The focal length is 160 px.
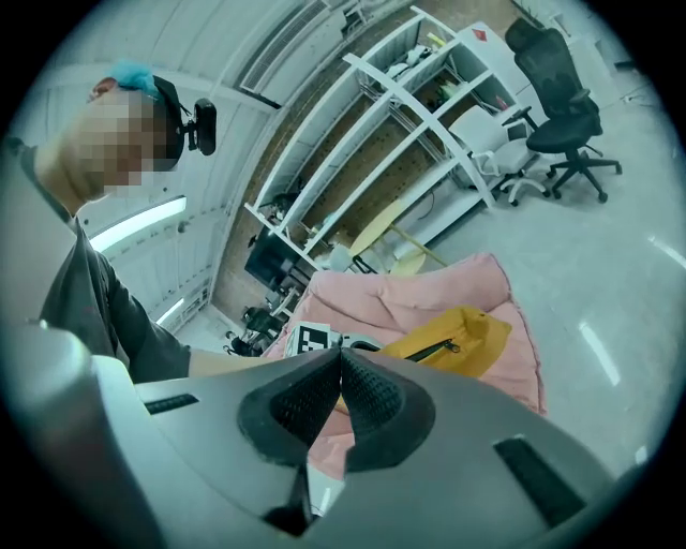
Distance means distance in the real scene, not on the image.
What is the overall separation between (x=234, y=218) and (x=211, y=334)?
3880 millimetres

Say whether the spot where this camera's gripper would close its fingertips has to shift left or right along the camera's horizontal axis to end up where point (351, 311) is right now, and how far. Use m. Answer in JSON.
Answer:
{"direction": "right", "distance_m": 0.040}

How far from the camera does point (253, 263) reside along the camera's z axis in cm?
256.1

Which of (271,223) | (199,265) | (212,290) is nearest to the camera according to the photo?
(271,223)

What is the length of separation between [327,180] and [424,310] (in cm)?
206.7

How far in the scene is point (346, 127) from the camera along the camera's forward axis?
5.337ft

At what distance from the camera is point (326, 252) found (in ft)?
7.283

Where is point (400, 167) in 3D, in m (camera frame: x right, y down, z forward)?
(0.734, -1.329, 1.787)

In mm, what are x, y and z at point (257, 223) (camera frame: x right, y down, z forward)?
(-1521, -868, 2636)

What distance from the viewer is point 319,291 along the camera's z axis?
685 millimetres

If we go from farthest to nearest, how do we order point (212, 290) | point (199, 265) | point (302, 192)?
point (212, 290) > point (199, 265) > point (302, 192)

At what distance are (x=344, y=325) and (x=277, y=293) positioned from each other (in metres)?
2.642

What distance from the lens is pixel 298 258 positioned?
2431 mm

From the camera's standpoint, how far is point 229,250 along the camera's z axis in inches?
122.49

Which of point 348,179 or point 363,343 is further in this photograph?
point 348,179

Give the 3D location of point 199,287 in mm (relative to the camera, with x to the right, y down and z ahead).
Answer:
(-4019, 449, 3664)

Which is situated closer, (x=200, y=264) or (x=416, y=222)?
(x=416, y=222)

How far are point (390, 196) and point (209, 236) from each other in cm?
359.1

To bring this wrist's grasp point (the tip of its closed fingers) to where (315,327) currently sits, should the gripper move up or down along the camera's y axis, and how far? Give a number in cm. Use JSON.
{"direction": "down", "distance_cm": 3.9}

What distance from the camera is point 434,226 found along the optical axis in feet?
5.240

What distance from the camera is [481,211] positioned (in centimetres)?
133.1

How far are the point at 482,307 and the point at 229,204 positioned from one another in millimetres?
3410

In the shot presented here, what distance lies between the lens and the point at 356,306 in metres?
0.632

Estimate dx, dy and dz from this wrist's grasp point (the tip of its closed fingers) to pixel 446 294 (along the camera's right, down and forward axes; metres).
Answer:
(0.315, 0.013, 0.323)

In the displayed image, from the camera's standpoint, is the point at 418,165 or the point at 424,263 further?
the point at 418,165

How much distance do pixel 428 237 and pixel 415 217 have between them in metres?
0.579

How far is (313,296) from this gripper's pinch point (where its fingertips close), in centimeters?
59.6
